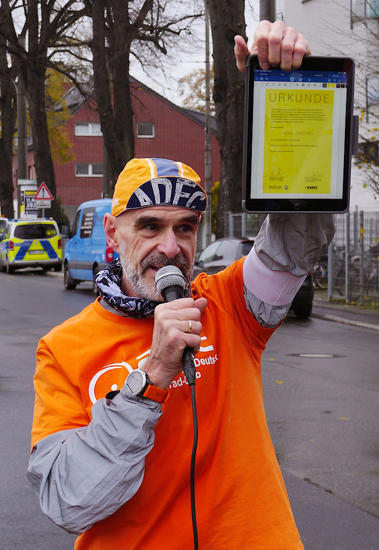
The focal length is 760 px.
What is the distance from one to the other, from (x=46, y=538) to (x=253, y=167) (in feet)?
9.65

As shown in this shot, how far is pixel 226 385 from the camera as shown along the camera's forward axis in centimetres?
198

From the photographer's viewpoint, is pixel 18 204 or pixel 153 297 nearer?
pixel 153 297

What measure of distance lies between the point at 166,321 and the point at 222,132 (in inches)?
697

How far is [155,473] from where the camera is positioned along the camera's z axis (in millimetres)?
1848

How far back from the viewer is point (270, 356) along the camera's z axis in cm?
988

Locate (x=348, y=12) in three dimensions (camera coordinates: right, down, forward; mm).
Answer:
(5622, -9284, 26953)

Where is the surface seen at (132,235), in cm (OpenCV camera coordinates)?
(-16, -11, 206)

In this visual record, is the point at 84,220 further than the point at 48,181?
No

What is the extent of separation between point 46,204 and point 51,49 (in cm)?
635

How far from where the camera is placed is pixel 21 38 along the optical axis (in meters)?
30.7

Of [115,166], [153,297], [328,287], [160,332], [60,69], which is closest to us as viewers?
[160,332]

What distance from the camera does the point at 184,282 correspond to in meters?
1.91

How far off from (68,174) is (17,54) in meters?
28.8

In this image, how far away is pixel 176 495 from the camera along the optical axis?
186 cm

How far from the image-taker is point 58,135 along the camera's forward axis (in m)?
47.9

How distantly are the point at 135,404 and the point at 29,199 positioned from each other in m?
30.4

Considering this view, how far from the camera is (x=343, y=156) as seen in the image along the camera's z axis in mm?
1967

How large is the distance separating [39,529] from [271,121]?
3.14 metres

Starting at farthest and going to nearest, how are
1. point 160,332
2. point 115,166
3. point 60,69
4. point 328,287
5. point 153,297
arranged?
1. point 60,69
2. point 115,166
3. point 328,287
4. point 153,297
5. point 160,332

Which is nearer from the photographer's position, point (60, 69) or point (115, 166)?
point (115, 166)

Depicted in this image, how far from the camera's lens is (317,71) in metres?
1.91

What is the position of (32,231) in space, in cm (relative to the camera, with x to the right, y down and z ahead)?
(-552, -151, 2680)
